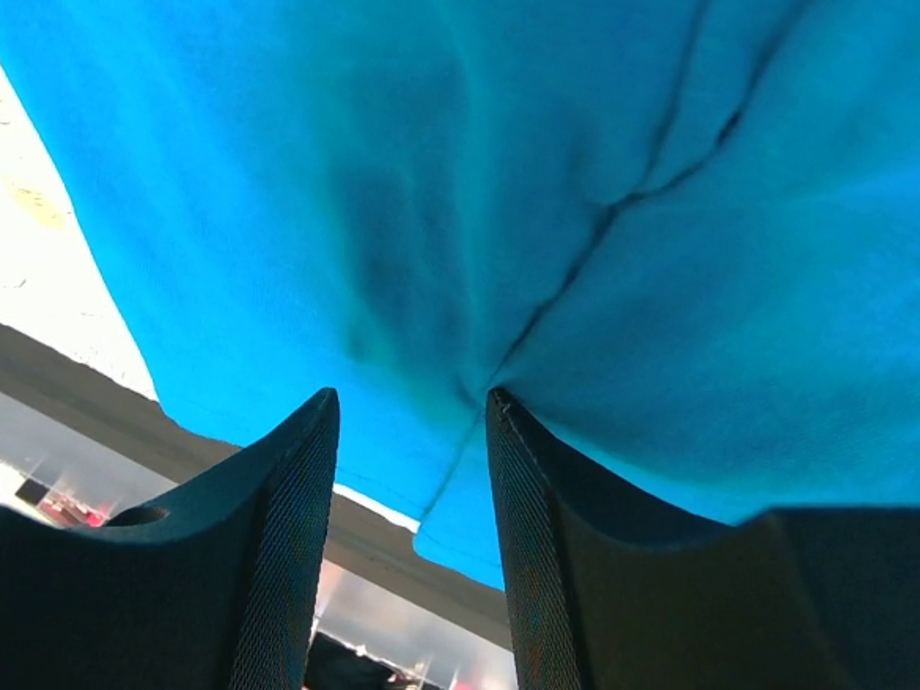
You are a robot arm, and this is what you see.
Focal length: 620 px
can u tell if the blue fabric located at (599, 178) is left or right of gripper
Right
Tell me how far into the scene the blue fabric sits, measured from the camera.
About 9.3 cm
